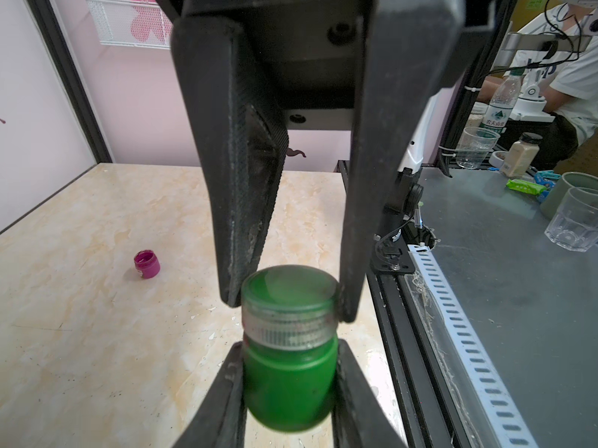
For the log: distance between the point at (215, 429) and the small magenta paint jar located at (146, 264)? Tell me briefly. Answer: roughly 40.2 centimeters
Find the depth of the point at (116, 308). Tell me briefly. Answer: Somewhere near 36.3 centimeters.
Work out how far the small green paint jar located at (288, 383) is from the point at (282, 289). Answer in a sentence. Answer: I'd say 2.5 centimeters.
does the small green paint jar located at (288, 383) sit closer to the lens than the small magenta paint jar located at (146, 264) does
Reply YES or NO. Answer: YES
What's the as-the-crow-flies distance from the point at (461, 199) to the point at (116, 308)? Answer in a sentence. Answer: They're about 75.5 centimeters apart.
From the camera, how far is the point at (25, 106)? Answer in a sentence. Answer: The point at (25, 106) sits about 52.7 centimeters away.
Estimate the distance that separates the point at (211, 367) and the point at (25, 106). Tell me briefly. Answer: Just about 69.8 centimeters.
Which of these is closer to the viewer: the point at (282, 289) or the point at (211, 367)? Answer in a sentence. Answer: The point at (282, 289) sits closer.
